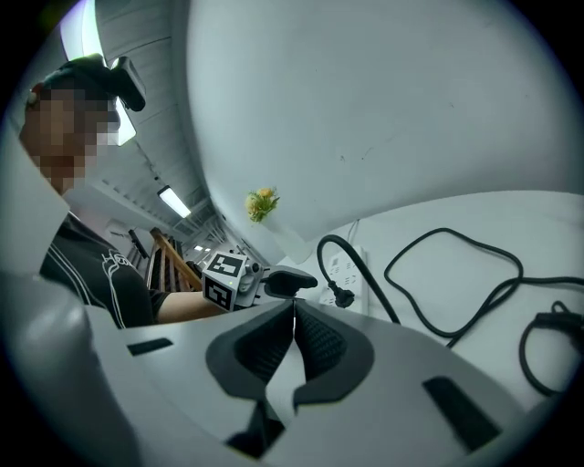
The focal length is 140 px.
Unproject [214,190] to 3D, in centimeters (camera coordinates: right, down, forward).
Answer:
(-122.4, -68.2, 192.2)

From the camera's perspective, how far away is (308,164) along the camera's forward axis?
1.659 feet

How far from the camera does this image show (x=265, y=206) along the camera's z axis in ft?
1.617

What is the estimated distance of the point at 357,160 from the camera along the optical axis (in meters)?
0.369

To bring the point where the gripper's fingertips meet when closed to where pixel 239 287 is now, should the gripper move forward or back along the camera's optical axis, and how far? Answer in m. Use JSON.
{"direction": "forward", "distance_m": 0.111}

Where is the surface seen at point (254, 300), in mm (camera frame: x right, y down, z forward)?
(-65, 109, 208)

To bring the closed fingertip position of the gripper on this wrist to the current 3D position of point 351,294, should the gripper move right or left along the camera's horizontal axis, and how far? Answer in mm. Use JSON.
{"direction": "right", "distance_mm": 101}

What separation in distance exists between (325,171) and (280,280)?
1.347ft

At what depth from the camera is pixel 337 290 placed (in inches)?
8.03

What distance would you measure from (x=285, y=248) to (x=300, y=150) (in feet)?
1.279

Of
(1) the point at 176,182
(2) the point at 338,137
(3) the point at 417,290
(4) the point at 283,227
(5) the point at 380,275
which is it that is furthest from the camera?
(1) the point at 176,182

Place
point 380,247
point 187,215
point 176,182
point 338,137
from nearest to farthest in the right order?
point 380,247 → point 338,137 → point 176,182 → point 187,215

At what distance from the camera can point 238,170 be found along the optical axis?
0.950 meters

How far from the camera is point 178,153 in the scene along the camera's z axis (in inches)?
56.17

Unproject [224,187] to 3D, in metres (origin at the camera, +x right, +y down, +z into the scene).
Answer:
(-0.801, -0.543, 1.466)

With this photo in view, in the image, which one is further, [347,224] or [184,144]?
[184,144]

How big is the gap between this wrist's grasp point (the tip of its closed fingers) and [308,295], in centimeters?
27.4

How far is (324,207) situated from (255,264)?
0.451 metres

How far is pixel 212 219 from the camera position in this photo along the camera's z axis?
357.8 cm

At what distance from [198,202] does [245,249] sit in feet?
5.692

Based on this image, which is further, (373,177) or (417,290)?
(373,177)

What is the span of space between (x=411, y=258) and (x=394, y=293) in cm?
7.6

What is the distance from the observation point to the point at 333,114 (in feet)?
1.024

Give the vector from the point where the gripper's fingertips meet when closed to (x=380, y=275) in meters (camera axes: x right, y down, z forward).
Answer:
(0.174, 0.026, 0.129)

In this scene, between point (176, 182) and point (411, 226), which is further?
point (176, 182)

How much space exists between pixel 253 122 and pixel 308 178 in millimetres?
378

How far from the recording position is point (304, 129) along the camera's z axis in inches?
16.00
